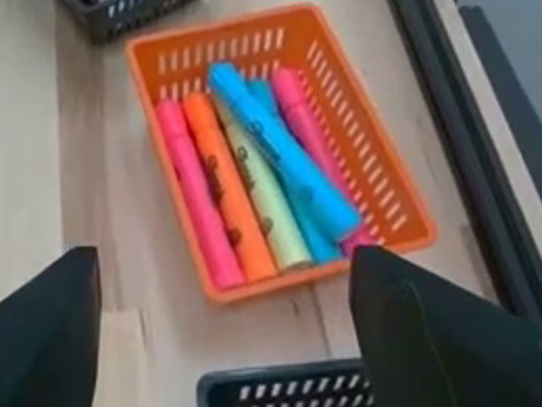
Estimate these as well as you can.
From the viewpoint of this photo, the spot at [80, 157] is 14.9 inches away.
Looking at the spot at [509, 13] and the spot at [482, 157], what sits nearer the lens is the spot at [482, 157].
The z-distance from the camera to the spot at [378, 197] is 14.1 inches.
